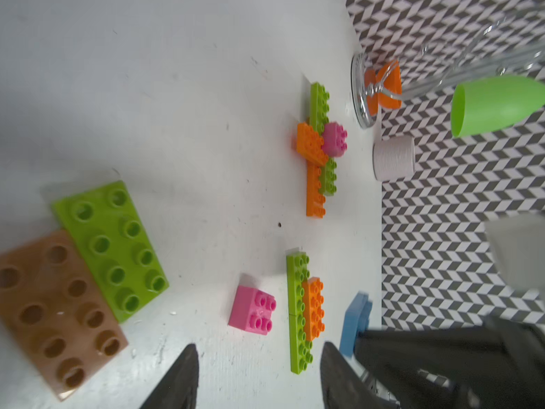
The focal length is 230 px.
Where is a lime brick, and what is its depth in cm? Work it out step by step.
Location: (112, 245)
Opposite edges: (84, 191), (149, 301)
Apparent size = sqrt((149 - 84)^2 + (301 - 191)^2) = 128 px
Physical size ≈ 6.4 cm
Distance = focal length * physical size / apparent size = 230 * 6.4 / 128 = 11.5 cm
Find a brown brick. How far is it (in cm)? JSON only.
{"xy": [46, 309], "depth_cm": 9.6}
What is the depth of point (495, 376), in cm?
12.0
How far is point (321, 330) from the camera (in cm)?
28.0
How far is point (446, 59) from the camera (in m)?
0.587
